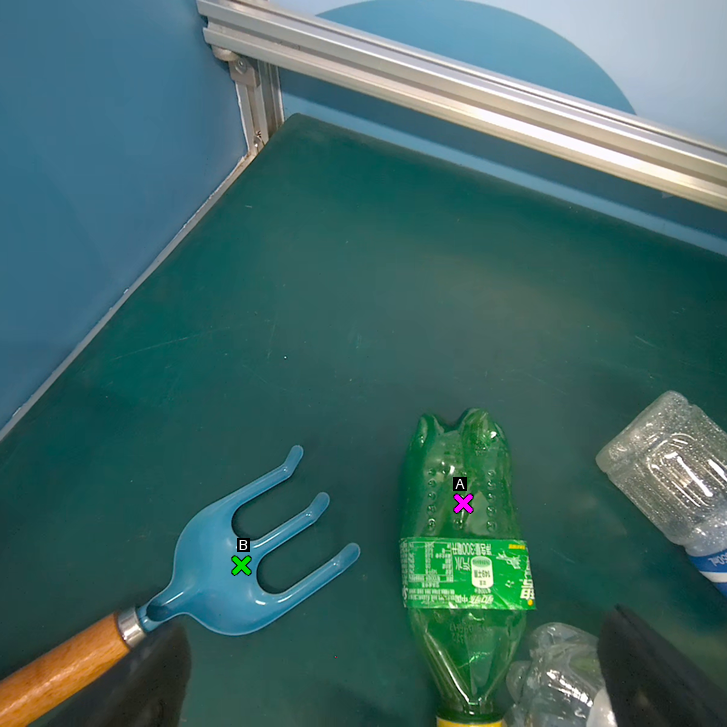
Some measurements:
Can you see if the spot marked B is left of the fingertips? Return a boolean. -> True
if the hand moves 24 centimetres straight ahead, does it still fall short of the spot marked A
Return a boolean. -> False
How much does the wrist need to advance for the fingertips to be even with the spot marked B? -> ~10.1 centimetres.
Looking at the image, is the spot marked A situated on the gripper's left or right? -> Right.
